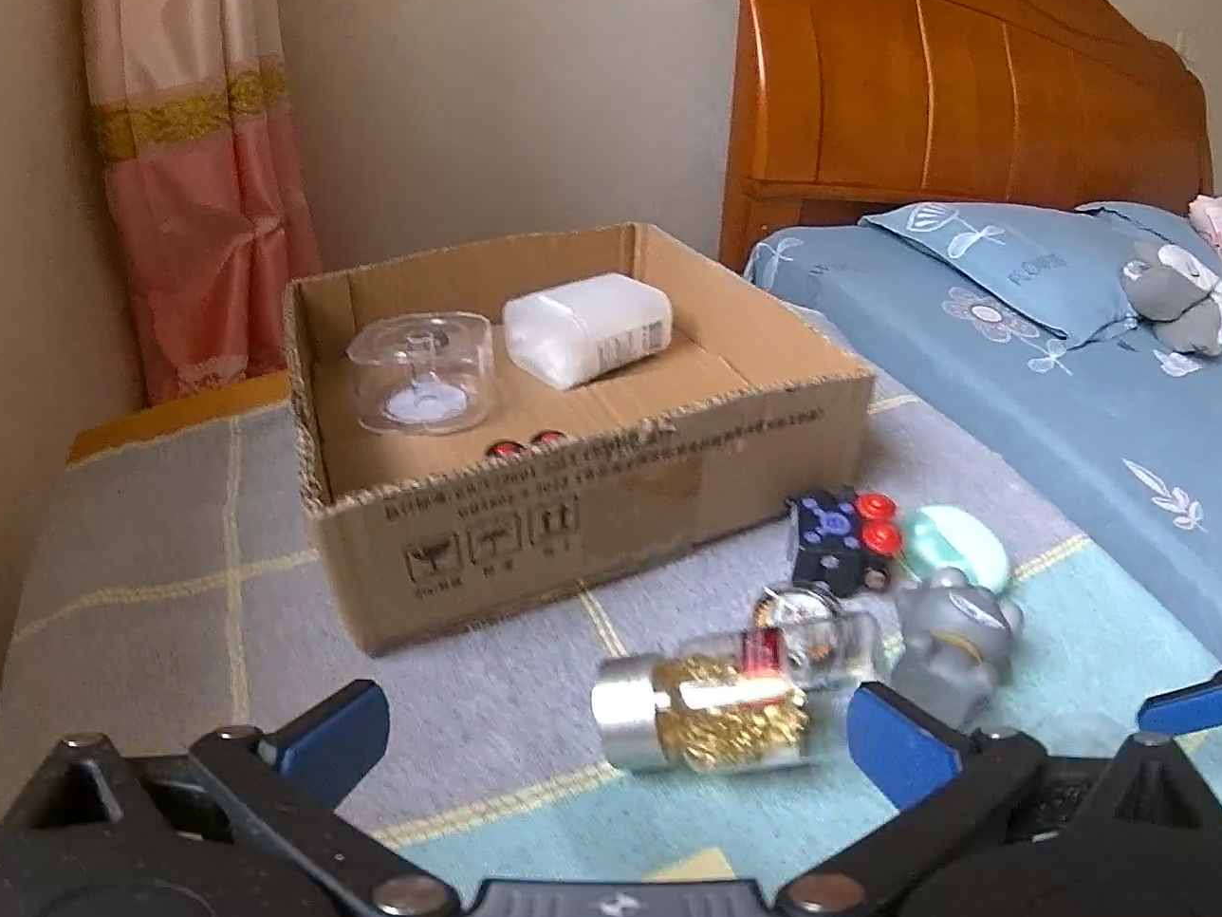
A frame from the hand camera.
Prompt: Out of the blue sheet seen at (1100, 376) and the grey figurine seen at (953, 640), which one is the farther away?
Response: The blue sheet

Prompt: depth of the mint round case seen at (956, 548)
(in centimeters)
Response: ~30.3 centimeters

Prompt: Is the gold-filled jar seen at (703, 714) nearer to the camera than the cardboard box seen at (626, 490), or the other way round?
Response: The gold-filled jar

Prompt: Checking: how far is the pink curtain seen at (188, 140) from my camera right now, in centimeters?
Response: ~54.7 centimeters

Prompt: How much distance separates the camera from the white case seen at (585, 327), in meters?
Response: ~0.392 meters

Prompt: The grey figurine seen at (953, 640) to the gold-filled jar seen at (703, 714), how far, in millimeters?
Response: ~103 millimeters

